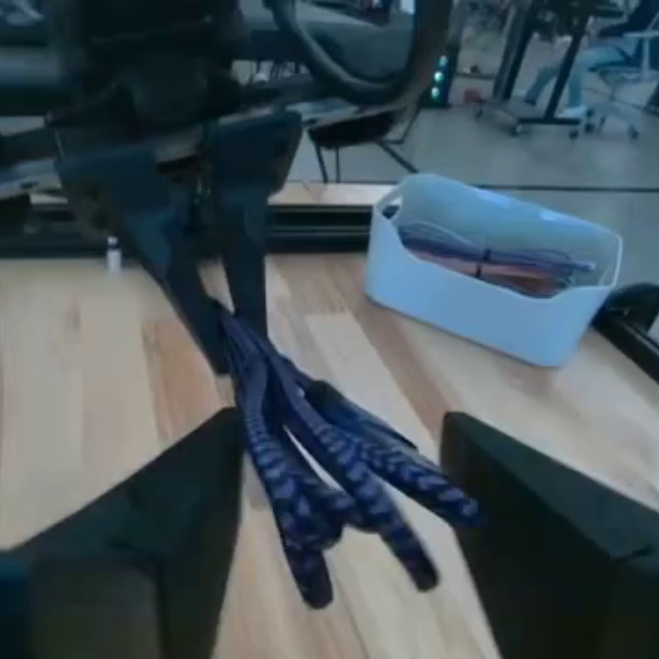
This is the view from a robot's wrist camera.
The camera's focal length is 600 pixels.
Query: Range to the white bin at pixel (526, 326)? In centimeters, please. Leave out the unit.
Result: 46.7
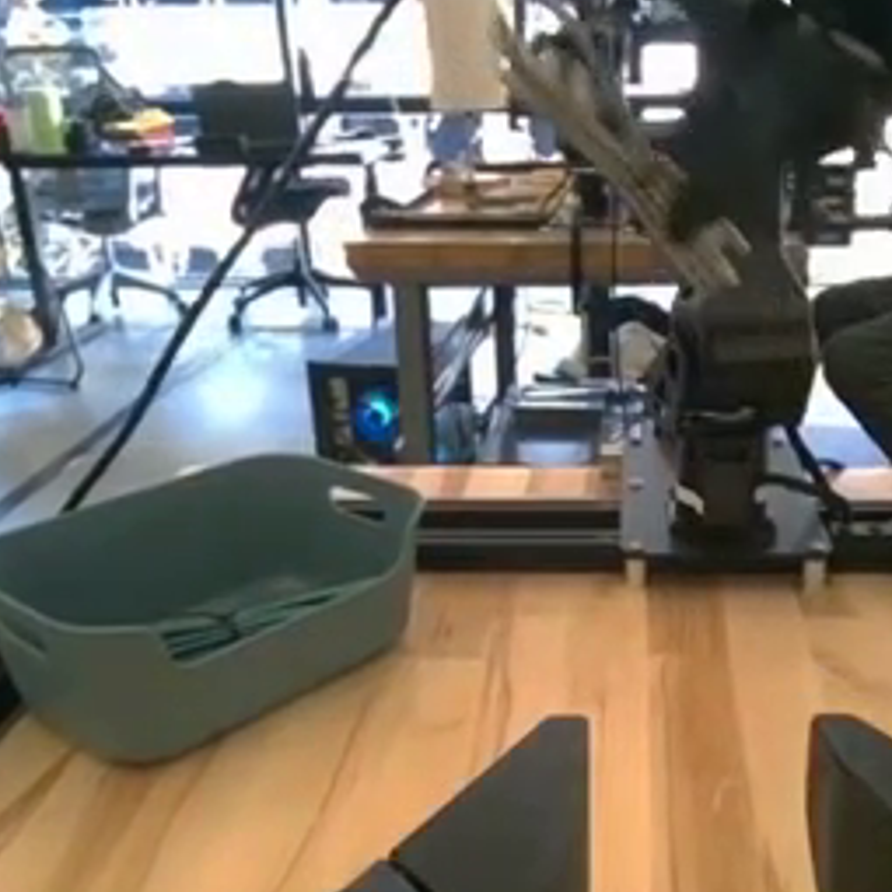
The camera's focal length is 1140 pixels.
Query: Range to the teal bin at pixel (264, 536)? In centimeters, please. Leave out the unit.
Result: 66.8
